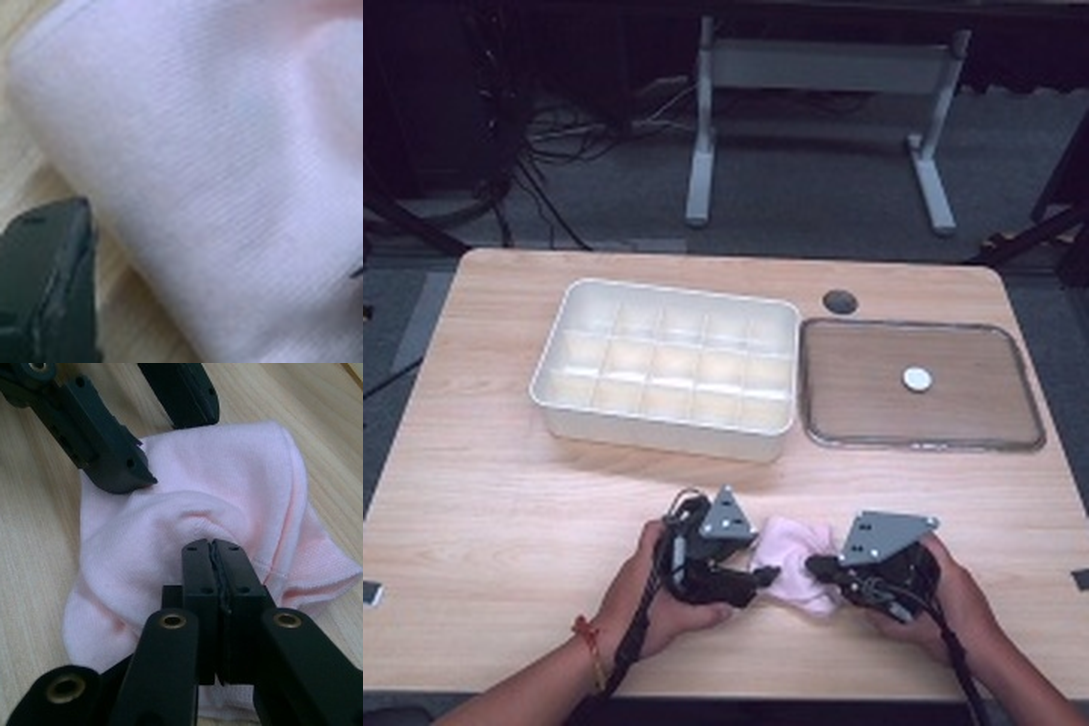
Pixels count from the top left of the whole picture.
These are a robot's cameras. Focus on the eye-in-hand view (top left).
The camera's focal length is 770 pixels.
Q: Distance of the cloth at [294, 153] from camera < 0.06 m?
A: Nope
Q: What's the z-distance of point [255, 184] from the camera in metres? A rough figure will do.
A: About 0.10 m
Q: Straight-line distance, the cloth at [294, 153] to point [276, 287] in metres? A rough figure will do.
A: About 0.02 m
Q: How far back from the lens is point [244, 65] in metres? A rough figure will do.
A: About 0.10 m
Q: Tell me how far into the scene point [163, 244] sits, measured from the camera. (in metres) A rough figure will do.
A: About 0.09 m
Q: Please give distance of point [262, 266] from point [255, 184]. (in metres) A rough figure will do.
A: About 0.01 m
